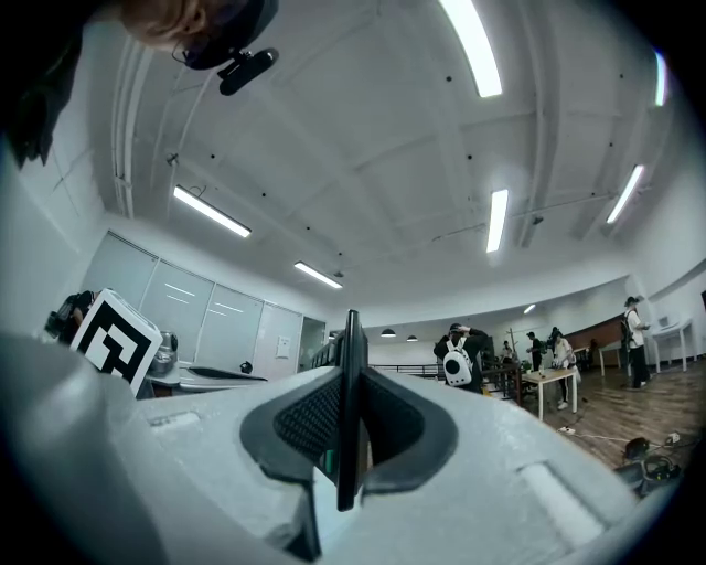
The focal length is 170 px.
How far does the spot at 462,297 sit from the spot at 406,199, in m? They're about 2.292 metres apart.
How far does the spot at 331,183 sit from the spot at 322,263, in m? They're about 1.987 metres apart.
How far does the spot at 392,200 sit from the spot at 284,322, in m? They're about 3.218 metres apart.
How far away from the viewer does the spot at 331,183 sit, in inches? The camera is 87.7 inches from the spot at 331,183.
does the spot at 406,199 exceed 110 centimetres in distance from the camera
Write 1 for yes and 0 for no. 1
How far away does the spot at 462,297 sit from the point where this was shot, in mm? Maybe 3118 millimetres.
